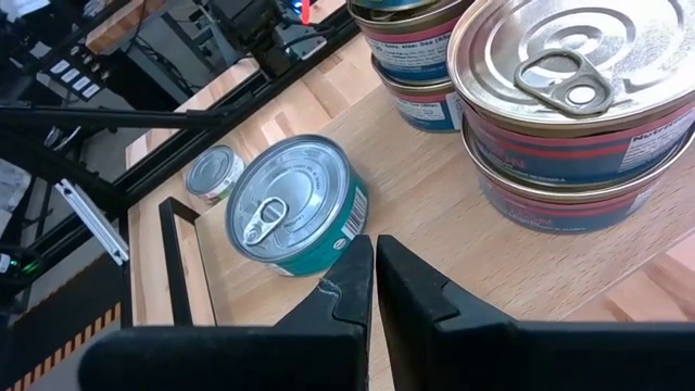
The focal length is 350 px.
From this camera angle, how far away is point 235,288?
231 millimetres

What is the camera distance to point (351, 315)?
0.199 ft

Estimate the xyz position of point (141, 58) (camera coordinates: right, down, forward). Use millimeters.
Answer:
(-824, -549, 1419)

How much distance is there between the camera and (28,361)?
5.982 ft

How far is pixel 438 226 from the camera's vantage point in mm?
195

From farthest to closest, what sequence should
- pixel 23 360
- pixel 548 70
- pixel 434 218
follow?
pixel 23 360
pixel 434 218
pixel 548 70

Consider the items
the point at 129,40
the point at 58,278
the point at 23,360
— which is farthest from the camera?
the point at 58,278

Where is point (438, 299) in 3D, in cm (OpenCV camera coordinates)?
(1.8, 2.0, 6.6)

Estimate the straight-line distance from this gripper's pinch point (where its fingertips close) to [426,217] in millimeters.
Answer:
99

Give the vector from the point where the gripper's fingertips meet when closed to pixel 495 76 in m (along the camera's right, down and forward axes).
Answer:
(0.042, -0.059, 0.014)

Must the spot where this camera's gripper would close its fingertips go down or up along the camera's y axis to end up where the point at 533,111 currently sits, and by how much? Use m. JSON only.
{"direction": "up", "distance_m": 0.045}

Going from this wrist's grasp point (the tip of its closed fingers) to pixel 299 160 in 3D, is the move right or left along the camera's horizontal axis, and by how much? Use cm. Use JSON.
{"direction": "left", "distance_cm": 3.9}

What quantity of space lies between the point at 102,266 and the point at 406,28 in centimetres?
234.7

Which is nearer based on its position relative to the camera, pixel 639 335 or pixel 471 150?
pixel 639 335

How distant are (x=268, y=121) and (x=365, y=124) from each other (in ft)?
1.150

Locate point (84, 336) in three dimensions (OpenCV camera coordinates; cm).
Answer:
(-130.3, 71.4, 174.4)

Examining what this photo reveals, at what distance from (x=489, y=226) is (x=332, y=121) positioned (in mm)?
143

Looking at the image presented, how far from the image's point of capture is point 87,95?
1498 millimetres

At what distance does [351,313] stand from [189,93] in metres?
1.754

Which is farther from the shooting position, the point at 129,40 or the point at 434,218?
the point at 129,40

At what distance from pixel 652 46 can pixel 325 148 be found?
15.4 cm

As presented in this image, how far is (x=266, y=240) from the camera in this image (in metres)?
0.202

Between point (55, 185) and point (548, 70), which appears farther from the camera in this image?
point (55, 185)

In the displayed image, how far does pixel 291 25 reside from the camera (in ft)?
1.917

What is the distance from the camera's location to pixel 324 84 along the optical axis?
0.559 metres

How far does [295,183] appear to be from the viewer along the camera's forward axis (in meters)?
0.214

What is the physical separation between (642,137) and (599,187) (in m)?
0.028
